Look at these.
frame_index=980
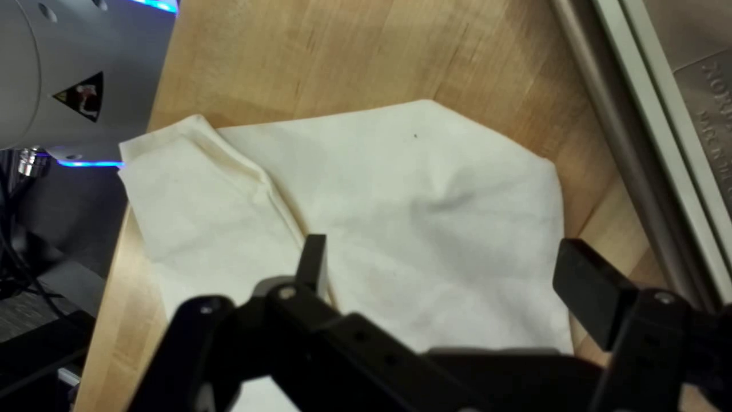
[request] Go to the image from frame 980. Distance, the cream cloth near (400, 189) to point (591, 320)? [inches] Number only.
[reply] 3.8
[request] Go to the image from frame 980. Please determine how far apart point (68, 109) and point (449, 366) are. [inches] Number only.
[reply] 12.6
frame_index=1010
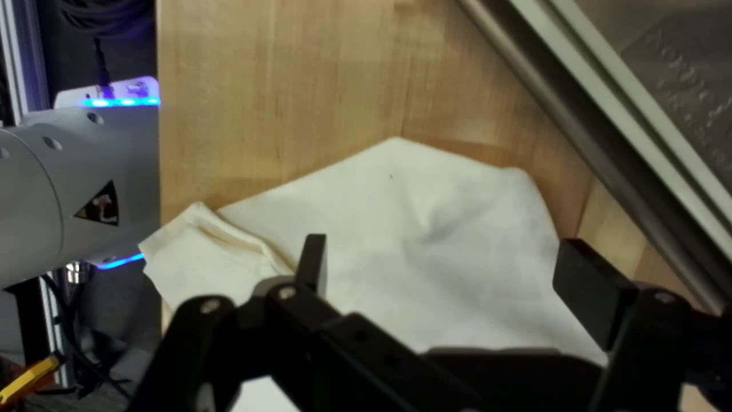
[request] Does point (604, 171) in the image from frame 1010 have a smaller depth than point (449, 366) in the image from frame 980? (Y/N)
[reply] N
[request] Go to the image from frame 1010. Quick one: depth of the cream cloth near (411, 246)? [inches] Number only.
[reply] 8.0
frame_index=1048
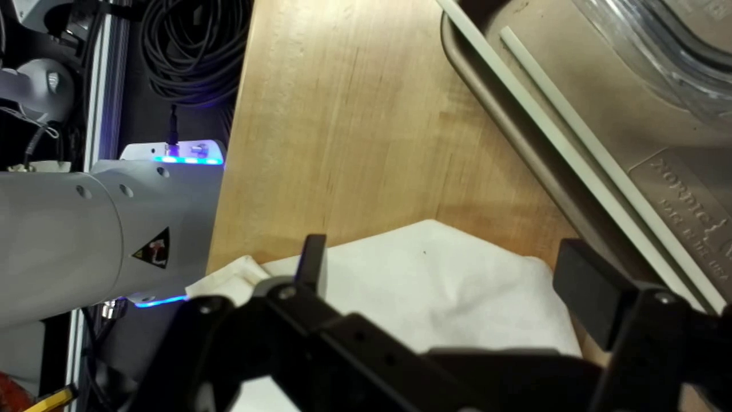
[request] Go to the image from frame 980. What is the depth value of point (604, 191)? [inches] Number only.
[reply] 7.8
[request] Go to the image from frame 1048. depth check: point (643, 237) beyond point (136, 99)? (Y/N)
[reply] N
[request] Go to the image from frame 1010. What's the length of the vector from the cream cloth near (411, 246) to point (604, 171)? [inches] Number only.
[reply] 3.5
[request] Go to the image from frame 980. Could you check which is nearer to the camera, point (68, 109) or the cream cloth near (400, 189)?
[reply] cream cloth near (400, 189)
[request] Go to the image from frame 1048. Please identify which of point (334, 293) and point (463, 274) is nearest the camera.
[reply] point (463, 274)
